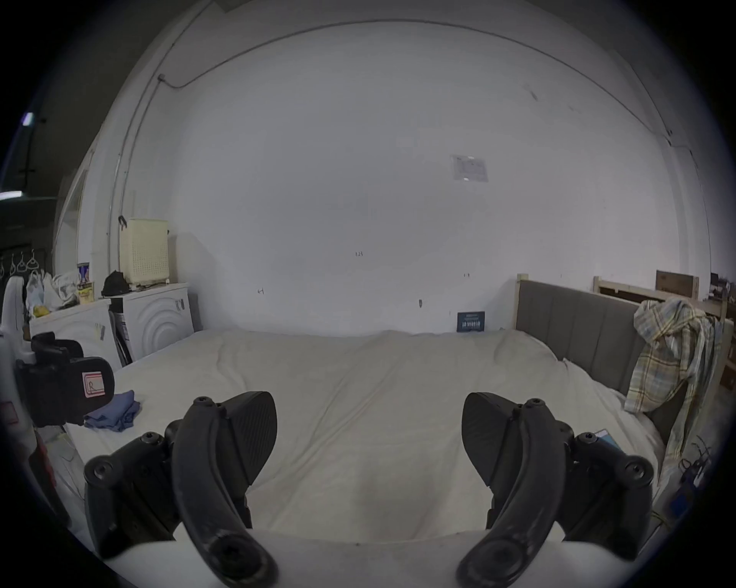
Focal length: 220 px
In camera coordinates, the surface at (378, 193) has a depth of 1.137 metres.
The camera's distance to the surface at (482, 249) comes out to 1.127 metres.
The z-distance from the camera to the surface at (535, 162) is 0.989 metres.
The range from the camera to the surface at (298, 335) is 1.195 metres.
